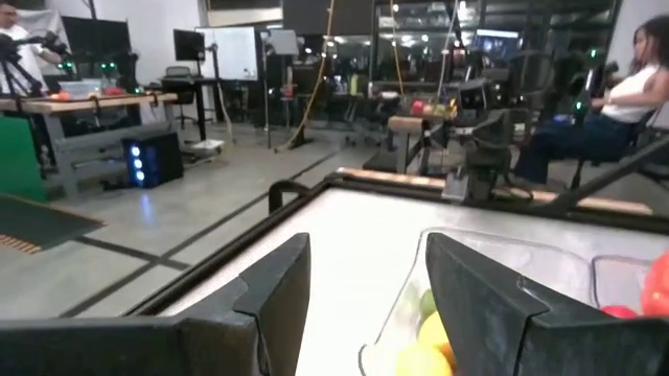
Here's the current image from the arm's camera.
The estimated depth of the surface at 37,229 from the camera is 2.4 metres.
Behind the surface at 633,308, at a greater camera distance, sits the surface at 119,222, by 2.1 metres.
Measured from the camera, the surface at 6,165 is 2.7 metres away.
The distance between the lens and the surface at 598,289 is 0.5 metres.
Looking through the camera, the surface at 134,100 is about 3.0 metres away.
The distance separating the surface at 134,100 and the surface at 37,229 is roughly 1.3 metres.
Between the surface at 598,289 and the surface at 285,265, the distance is 0.6 metres.
